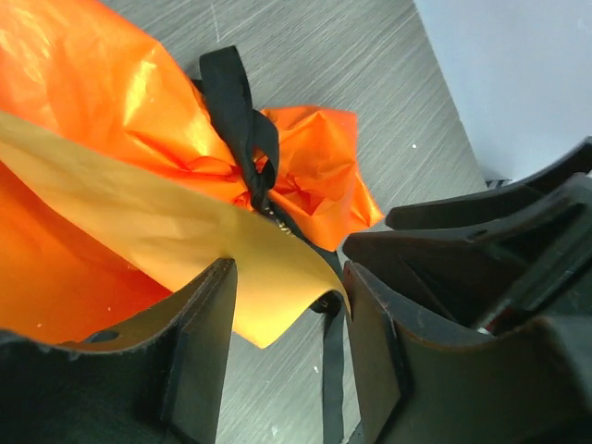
In terms of depth, which comes first from the camera: point [377, 141] or point [404, 391]? Answer: Point [404, 391]
i need the depth for point [106, 277]
Roughly is fine. Don't use digits. Answer: Nine inches
Which has the larger depth value, point [414, 319] or point [91, 299]? Answer: Point [91, 299]
Relative to the camera, is point [100, 149] nearer than point [495, 172]? Reply YES or NO. Answer: YES
